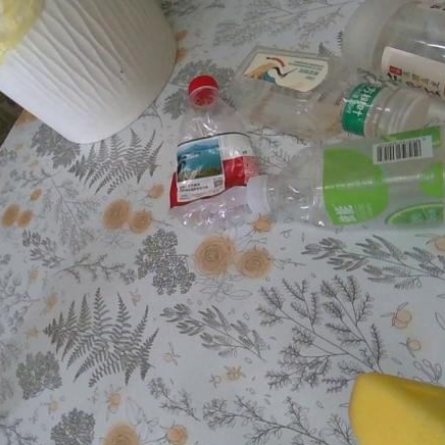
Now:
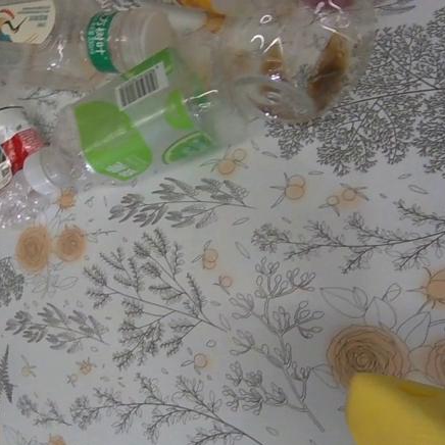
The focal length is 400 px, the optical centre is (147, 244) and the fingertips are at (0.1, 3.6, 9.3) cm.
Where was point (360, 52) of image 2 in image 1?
out of view
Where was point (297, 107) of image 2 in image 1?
out of view
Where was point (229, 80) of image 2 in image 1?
out of view
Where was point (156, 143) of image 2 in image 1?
[396, 201]
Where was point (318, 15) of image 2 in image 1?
out of view
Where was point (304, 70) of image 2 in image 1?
out of view
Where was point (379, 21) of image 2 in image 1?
out of view
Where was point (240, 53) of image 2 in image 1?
out of view
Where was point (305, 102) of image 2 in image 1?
out of view
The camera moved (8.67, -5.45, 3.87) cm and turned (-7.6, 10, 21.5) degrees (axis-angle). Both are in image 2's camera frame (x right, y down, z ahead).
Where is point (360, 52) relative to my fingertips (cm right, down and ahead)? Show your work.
In image 1: out of view, so can't triangulate
Depth ~ 23.0 cm
Right of the camera ~ 12.4 cm
Down from the camera ~ -11.2 cm
From the fingertips = (right, down, depth) - fingertips = (12.4, -11.2, 23.0) - (0.1, 3.6, 9.3) = (12.3, -14.8, 13.7) cm
Between the fingers? no
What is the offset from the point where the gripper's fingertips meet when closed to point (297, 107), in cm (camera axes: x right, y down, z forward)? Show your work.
In image 1: out of view, so can't triangulate
Depth ~ 22.6 cm
Right of the camera = (x - centre x) * depth / focal length = (297 - 147) * 22.6 / 400 = 8.5 cm
Down from the camera = (y - centre y) * depth / focal length = (107 - 244) * 22.6 / 400 = -7.7 cm
From the fingertips = (right, down, depth) - fingertips = (8.5, -7.7, 22.6) - (0.1, 3.6, 9.3) = (8.4, -11.3, 13.3) cm
Between the fingers? no
